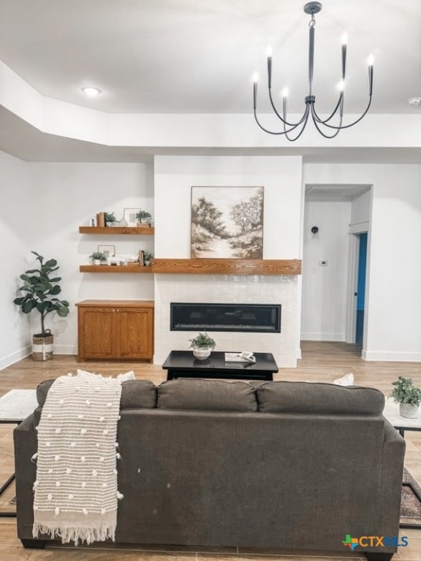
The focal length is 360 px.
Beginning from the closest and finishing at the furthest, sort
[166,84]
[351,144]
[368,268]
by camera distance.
[166,84] → [351,144] → [368,268]

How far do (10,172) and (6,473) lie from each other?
3.95m

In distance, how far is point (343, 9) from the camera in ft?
8.00

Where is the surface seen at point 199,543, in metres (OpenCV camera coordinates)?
(-0.05, 1.33, 1.82)

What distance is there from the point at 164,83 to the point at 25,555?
3.82 m

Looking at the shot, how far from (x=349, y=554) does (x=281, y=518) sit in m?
0.46

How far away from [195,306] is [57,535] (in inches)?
133

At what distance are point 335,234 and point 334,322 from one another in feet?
5.19

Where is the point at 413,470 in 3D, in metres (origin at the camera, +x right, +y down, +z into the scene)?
(1.51, 1.41, 2.69)

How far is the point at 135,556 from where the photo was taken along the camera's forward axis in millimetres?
1872

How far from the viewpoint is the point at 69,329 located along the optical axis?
18.2 feet

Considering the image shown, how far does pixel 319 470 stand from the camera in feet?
5.77

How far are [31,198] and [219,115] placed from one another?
307 cm

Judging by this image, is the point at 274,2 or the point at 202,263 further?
the point at 202,263

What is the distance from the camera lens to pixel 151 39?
282cm

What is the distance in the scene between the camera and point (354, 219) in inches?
243

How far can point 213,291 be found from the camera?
16.6ft

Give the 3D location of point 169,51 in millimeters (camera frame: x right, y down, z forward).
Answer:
(-341, -1894, 2990)

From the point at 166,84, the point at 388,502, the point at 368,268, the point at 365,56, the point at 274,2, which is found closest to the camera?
the point at 388,502

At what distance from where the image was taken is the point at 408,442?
3115 millimetres

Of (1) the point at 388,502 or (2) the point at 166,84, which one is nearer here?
(1) the point at 388,502

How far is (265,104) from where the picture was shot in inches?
161

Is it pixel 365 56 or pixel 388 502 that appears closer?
pixel 388 502
